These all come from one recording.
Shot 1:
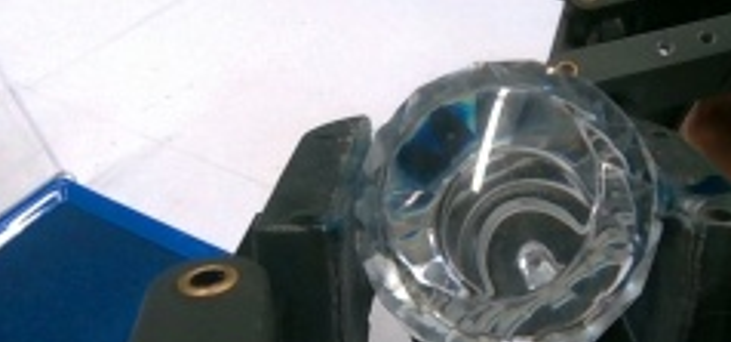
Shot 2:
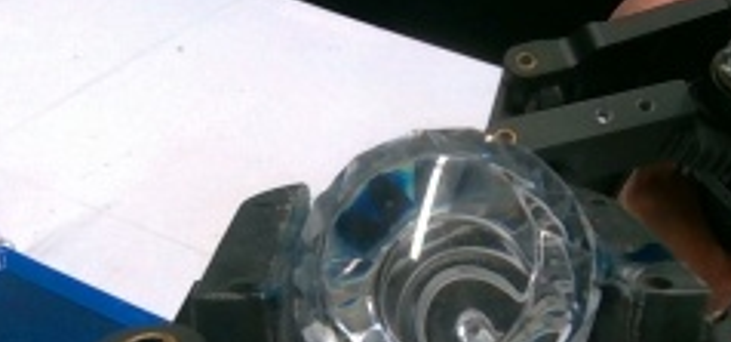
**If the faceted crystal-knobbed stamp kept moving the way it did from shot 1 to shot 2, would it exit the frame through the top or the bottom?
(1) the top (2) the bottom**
(2)

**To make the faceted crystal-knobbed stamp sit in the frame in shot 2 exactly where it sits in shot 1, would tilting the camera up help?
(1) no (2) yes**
(1)

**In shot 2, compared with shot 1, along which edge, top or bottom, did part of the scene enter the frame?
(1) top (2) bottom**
(1)

